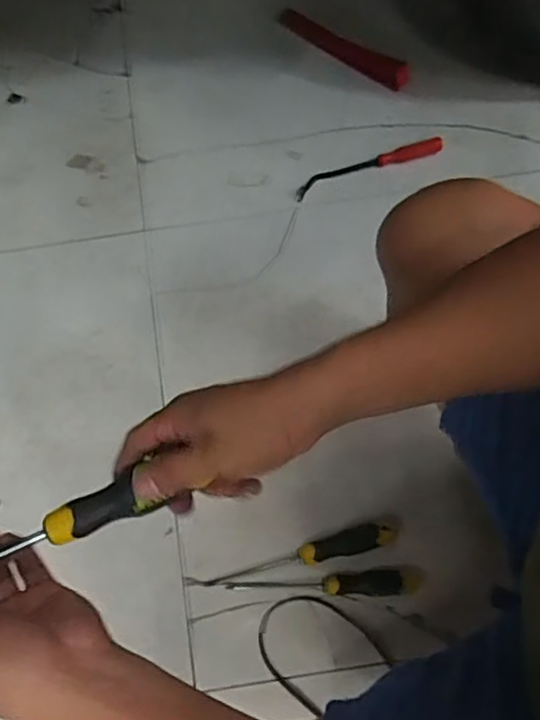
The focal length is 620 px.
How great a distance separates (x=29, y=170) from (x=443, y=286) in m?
0.715

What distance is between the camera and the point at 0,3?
1.064 m

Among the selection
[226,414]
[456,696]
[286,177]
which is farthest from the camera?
[286,177]

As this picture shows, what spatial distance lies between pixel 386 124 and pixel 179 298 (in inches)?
15.75

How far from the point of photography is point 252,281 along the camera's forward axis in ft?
2.809

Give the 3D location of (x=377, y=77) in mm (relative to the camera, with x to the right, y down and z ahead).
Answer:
(162, -426, 930)

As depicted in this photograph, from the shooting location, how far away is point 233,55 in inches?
38.59

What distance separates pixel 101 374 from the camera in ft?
2.748

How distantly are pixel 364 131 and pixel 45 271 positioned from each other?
503mm

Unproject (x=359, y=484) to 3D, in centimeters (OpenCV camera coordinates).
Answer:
(11.6, 16.1, 80.1)

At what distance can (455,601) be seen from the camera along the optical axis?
74.5cm

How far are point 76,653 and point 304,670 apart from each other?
0.453 m

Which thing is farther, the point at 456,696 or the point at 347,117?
the point at 347,117

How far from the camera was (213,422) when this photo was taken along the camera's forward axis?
362 millimetres

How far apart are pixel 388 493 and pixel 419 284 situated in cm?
41.7

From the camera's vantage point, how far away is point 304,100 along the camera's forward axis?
3.045 feet

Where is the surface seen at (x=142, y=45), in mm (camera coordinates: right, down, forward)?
(-211, -524, 1028)

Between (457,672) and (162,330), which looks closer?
(457,672)

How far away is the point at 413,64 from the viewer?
0.939m

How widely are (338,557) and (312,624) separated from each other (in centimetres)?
8.5

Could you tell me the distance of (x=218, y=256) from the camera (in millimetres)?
870

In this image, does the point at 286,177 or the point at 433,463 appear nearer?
the point at 433,463

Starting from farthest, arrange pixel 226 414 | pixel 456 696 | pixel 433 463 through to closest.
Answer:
pixel 433 463 → pixel 456 696 → pixel 226 414
